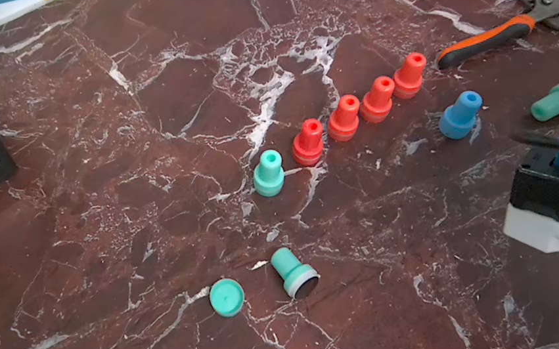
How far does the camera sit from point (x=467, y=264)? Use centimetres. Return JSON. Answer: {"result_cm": 39.0}
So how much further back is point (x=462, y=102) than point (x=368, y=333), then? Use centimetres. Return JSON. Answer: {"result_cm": 7.6}
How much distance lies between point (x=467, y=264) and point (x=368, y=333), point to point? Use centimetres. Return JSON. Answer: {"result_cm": 10.0}
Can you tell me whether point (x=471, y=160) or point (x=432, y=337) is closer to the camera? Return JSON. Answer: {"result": "point (x=432, y=337)"}
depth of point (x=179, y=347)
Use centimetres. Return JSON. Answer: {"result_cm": 32.7}
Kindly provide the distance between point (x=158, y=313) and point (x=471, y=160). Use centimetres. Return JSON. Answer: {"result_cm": 30.4}
